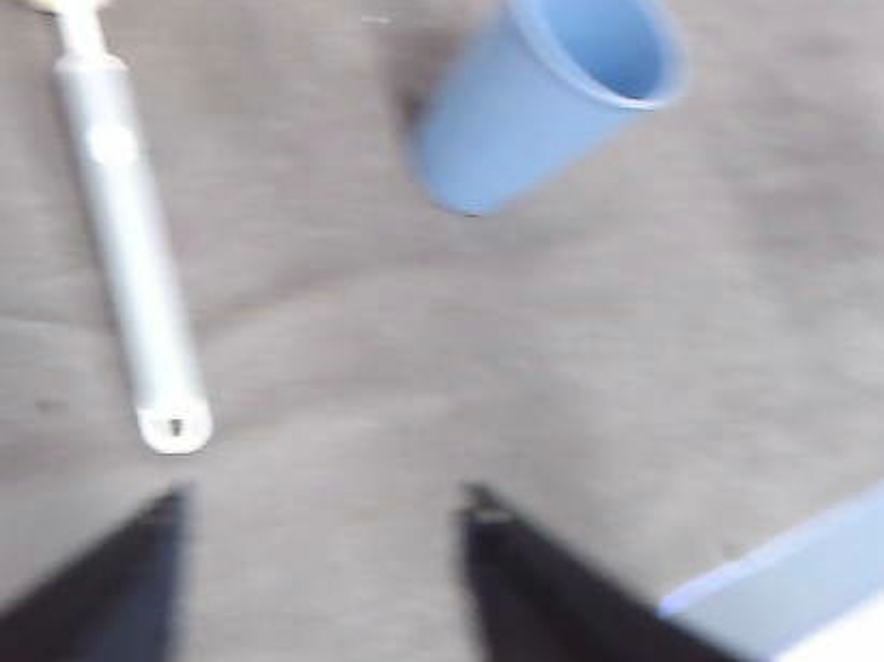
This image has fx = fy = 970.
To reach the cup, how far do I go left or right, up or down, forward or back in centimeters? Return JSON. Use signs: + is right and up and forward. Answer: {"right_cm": 9.4, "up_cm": 1.6, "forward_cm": 28.5}
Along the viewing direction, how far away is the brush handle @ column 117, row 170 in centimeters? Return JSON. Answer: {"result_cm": 37.0}
